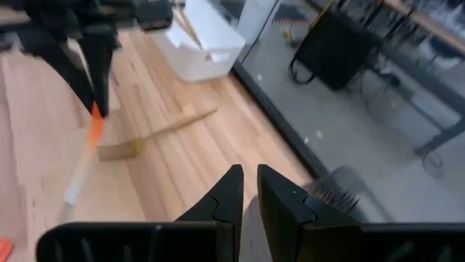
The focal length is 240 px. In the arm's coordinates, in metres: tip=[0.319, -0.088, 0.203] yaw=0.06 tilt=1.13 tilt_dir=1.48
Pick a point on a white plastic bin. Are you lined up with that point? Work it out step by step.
White plastic bin: at (196, 68)
Spot straight below the gripper: below the picture
Offset right in the picture ≈ -0.027 m
Offset up in the picture ≈ 0.333 m
Picture right, in the arm's axes = (cos(yaw), sin(yaw)) = (cos(0.06), sin(0.06)) = (0.998, 0.060)
Picture up, in the arm's axes = (-sin(yaw), cos(yaw)) = (-0.060, 0.998)
Move = offset right × picture right + offset up × picture up = -0.027 × (0.998, 0.060) + 0.333 × (-0.060, 0.998) = (-0.047, 0.331) m
New position = tip + move = (0.319, -0.088) + (-0.047, 0.331) = (0.272, 0.243) m
Length of the move = √((-0.047)² + 0.331²) = 0.334 m
Lined up (within 0.02 m)? 0.334 ≥ 0.02, so no
